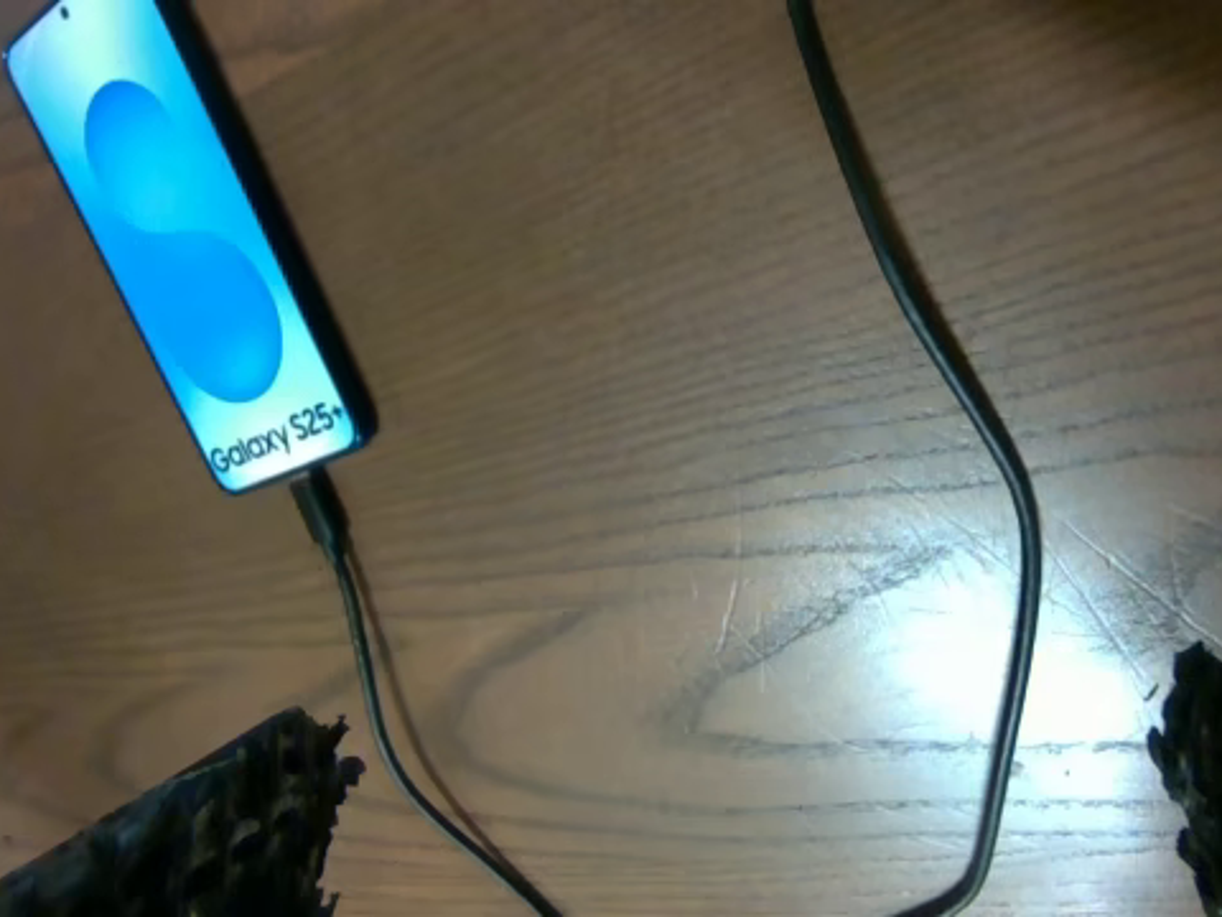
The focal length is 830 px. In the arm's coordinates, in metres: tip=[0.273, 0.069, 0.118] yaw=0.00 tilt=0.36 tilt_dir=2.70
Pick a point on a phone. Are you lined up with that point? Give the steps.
Phone: at (110, 67)
Where the gripper would land: (885, 462)
Gap right in the picture: about -0.234 m
Gap up in the picture: about 0.103 m
Picture right, in the arm's axes = (cos(yaw), sin(yaw)) = (cos(0.00), sin(0.00)) = (1.000, 0.000)
Picture up, in the arm's axes = (-sin(yaw), cos(yaw)) = (0.000, 1.000)
Move = gap right * picture right + gap up * picture up = -0.234 * (1.000, 0.000) + 0.103 * (0.000, 1.000) = (-0.234, 0.103) m
Target = tip + move = (0.273, 0.069) + (-0.234, 0.103) = (0.039, 0.172) m
Length of the move = sqrt((-0.234)^2 + 0.103^2) = 0.256 m
Lined up (within 0.02 m)? 0.256 >= 0.02, so no
